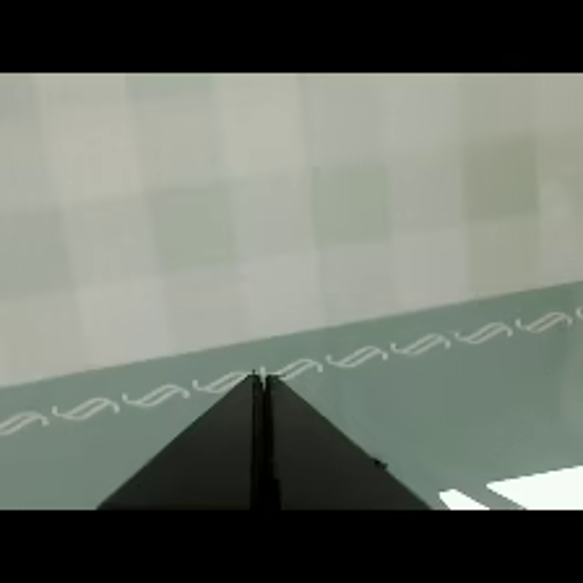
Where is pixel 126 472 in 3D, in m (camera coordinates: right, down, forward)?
(-0.074, 0.087, 0.318)

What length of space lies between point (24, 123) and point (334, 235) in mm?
150

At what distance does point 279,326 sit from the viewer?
314 mm

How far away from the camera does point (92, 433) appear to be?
310 millimetres

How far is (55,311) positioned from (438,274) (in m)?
0.19

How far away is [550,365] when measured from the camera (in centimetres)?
34.2

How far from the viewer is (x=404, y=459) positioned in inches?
13.37

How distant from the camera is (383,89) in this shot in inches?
11.60

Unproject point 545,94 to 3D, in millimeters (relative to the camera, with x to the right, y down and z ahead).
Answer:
(134, -102, 307)

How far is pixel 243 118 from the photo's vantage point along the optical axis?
0.29 metres

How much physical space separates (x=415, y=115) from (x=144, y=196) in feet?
0.44

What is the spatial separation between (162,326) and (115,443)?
0.07 m

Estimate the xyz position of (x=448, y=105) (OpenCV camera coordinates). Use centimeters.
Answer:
(8.5, -9.5, 30.1)

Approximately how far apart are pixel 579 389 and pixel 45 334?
0.935 ft

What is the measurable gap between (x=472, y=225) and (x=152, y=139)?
164mm

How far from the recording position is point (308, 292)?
0.31 meters

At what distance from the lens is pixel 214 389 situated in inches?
12.41

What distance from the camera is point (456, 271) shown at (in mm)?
322
